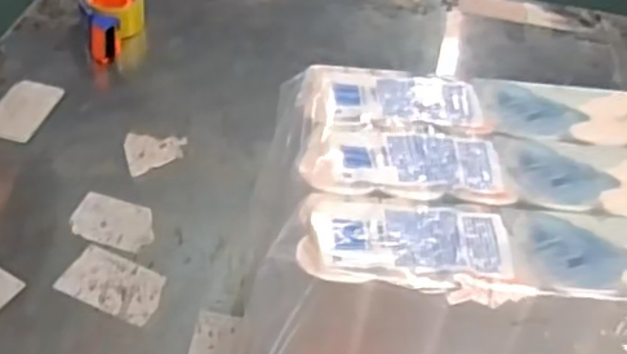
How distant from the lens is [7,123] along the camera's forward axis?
1.014 metres

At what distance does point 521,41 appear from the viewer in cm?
133.2

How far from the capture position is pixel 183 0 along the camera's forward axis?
50.80 inches

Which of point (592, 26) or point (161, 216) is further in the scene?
point (592, 26)

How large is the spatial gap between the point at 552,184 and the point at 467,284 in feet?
0.516

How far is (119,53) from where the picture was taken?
3.969ft

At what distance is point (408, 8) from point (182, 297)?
2.416ft

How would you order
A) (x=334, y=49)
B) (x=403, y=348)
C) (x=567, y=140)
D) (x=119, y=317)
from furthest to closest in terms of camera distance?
(x=334, y=49) > (x=119, y=317) > (x=567, y=140) > (x=403, y=348)

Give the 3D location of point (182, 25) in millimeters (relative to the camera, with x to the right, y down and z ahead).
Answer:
(-221, -255, 1260)

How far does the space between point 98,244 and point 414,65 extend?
601mm

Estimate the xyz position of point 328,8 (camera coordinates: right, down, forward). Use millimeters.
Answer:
(25, -295, 1330)

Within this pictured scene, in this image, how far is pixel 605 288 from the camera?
0.568 m

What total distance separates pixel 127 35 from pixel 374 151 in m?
0.693

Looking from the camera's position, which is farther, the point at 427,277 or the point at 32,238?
the point at 32,238

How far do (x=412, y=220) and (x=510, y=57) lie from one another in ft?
2.621

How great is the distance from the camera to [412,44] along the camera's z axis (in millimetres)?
1259

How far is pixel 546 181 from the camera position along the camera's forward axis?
0.654 meters

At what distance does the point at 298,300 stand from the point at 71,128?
1.951 feet

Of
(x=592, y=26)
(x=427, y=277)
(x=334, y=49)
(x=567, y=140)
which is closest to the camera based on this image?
(x=427, y=277)

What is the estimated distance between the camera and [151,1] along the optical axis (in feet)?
4.177

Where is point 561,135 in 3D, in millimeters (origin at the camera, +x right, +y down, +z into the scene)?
(229, -38, 704)

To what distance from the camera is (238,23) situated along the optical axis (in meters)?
1.276

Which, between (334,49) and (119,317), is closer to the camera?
(119,317)
